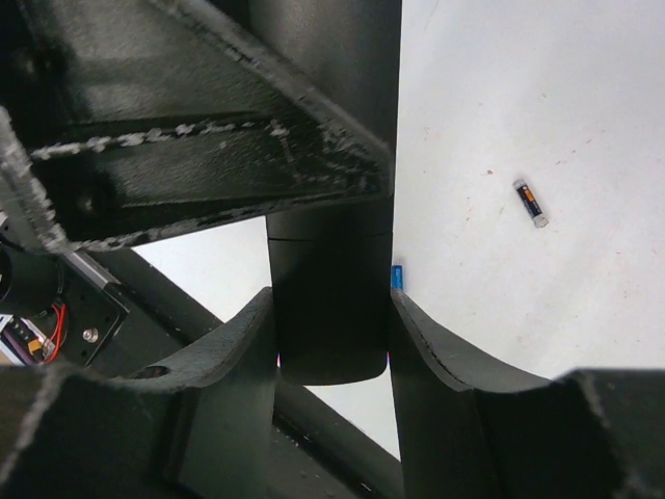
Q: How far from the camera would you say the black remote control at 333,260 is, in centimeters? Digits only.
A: 12.3
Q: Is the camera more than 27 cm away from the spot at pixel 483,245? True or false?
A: true
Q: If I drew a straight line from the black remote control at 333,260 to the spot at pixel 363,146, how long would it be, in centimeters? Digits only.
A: 3.8
